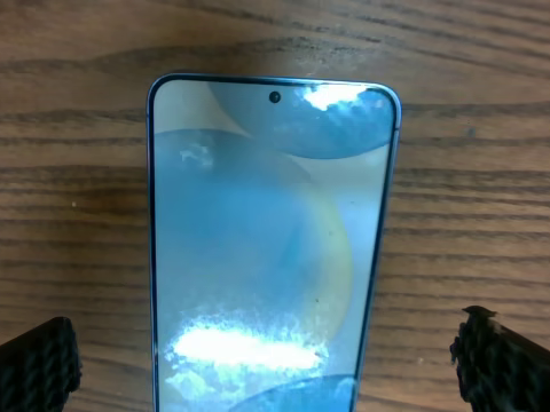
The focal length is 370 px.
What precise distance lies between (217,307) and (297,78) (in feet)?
0.259

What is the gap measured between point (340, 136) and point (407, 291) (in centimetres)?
6.5

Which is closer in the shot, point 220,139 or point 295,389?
point 220,139

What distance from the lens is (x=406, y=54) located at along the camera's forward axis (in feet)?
0.384

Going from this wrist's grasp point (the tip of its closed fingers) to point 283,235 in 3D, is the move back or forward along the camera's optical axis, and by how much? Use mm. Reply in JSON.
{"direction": "forward", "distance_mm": 25}

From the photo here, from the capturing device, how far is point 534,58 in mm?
120

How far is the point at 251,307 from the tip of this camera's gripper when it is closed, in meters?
0.031

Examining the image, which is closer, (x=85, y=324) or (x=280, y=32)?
(x=280, y=32)

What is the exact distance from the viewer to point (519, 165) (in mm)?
129

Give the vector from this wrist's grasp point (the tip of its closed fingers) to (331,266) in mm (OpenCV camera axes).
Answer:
(24, -14, 29)

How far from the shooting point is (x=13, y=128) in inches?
4.49

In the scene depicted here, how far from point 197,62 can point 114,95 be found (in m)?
0.028

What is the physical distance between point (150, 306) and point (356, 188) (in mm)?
79

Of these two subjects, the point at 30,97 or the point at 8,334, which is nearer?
the point at 30,97

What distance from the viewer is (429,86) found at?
0.120 metres

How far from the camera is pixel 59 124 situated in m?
0.115

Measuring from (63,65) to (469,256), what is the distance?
150 millimetres

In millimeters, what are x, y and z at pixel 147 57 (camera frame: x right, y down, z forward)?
(-39, -45, 112)

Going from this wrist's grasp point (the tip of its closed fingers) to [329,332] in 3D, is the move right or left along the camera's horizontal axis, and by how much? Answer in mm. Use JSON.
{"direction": "right", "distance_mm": 24}

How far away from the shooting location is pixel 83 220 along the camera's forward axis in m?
0.123

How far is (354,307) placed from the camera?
0.128 m

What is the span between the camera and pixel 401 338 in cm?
14.4

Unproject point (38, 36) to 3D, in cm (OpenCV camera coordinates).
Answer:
(-7.1, -5.1, 10.8)

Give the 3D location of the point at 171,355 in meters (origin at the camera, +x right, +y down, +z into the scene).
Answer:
(-0.037, 0.053, 0.129)
